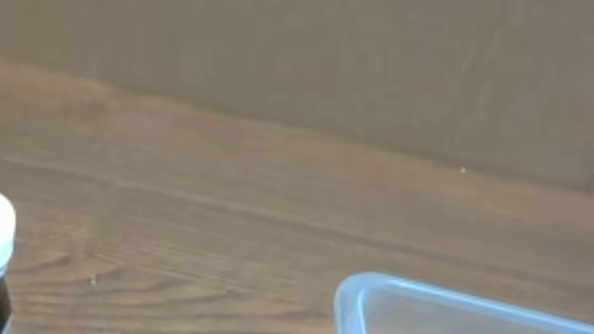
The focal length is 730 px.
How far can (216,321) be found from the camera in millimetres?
377

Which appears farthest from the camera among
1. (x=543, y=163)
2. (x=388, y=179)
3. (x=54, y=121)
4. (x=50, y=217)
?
(x=543, y=163)

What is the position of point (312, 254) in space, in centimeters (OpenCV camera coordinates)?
(0.8, 5.5, 46.2)

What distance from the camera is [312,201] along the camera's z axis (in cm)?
52.4

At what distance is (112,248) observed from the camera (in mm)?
401

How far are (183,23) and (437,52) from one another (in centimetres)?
20.4

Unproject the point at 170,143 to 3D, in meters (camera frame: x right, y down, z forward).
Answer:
(-0.095, -0.017, 0.533)

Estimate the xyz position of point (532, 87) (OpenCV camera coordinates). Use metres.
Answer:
(0.187, -0.064, 0.636)

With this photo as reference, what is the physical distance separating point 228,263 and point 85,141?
0.15 meters

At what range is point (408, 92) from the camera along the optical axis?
0.63 m

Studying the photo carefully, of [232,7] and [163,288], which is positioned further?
[232,7]

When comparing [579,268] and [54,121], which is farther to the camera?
[579,268]

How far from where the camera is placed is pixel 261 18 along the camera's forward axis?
58.2cm

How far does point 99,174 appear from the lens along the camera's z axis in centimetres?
46.4

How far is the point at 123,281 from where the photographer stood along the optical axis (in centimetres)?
37.9

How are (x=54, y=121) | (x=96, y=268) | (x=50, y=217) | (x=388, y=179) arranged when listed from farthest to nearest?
(x=388, y=179) > (x=54, y=121) > (x=50, y=217) > (x=96, y=268)

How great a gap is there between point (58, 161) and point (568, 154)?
0.44 m

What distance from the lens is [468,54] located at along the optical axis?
61.6cm

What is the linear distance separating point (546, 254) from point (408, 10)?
0.21 m

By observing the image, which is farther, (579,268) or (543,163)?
(543,163)

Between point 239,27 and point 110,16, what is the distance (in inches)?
4.09

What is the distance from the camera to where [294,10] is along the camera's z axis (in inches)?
22.92

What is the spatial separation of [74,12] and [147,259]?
25.5cm
